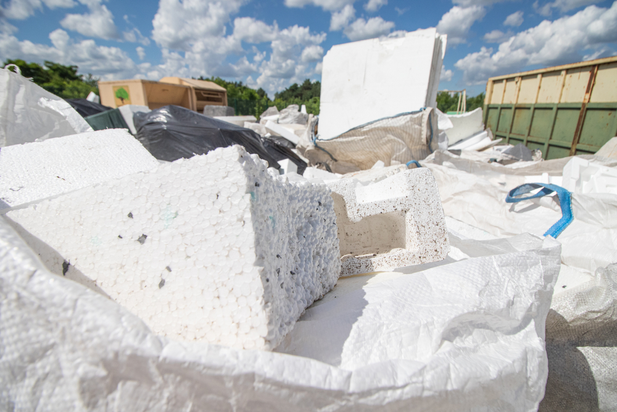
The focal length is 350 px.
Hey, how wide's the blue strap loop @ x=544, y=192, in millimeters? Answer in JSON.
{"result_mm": 236}

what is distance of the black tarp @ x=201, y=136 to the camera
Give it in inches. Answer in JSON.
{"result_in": 72.5}

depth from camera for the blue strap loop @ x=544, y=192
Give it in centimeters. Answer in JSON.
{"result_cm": 138.6}

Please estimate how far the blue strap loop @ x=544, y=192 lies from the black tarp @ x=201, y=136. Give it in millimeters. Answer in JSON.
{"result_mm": 1609}

